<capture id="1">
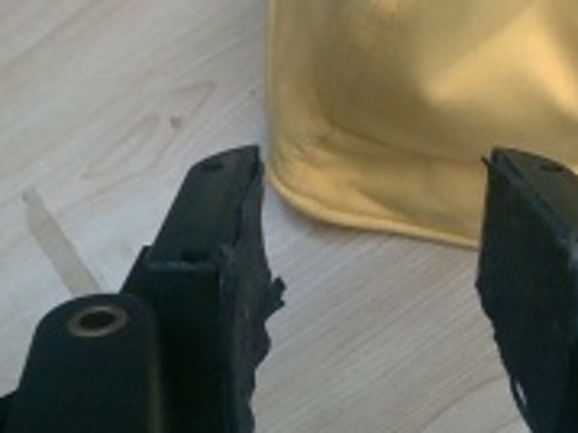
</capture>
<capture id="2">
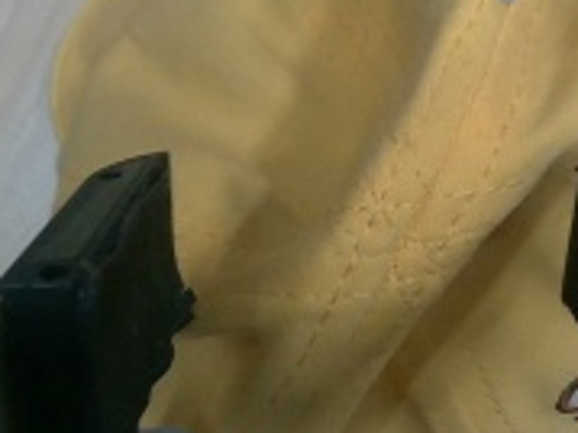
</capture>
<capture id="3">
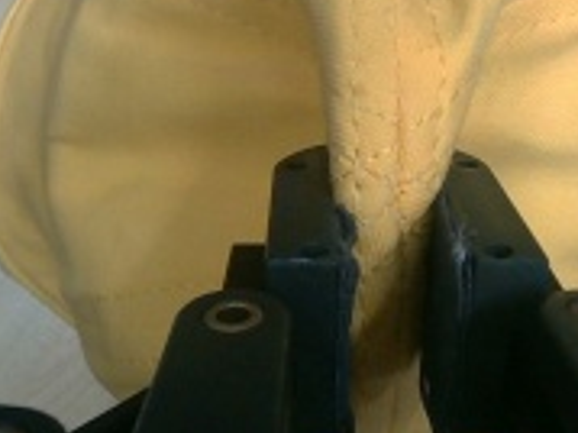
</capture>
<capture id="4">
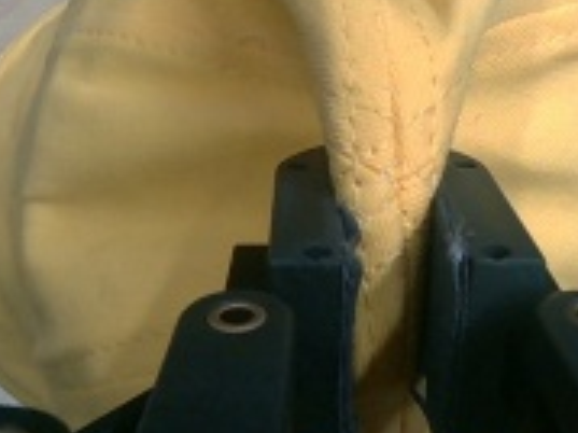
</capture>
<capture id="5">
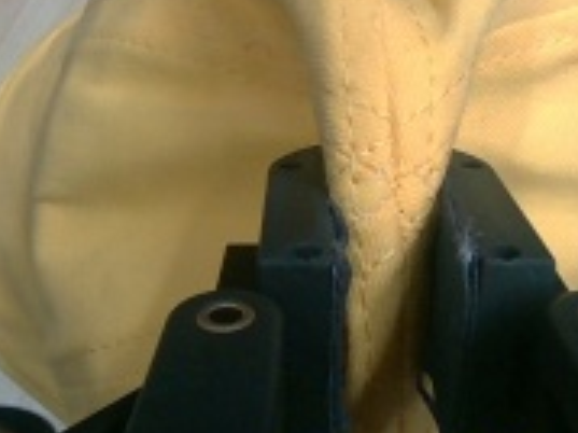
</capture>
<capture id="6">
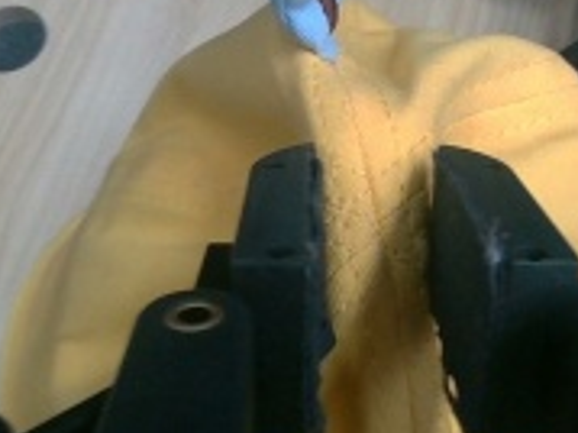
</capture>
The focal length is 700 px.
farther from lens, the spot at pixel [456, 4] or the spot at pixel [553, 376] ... spot at pixel [456, 4]
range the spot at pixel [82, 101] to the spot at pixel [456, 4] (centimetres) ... 25.0
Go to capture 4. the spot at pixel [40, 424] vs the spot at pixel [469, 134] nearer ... spot at pixel [40, 424]
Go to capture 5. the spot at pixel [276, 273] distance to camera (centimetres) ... 8.1
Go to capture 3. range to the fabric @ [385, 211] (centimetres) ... 9.2
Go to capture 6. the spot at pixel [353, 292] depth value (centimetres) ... 10.3
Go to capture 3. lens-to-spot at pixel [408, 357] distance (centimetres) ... 9.8
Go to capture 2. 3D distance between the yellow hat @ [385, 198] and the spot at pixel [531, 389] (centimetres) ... 5.9
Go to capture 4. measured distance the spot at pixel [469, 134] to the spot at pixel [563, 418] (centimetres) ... 6.8
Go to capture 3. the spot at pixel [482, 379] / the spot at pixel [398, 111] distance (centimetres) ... 3.5
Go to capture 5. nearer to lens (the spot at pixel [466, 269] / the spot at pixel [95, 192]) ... spot at pixel [466, 269]
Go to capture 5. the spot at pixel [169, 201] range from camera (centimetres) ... 14.6
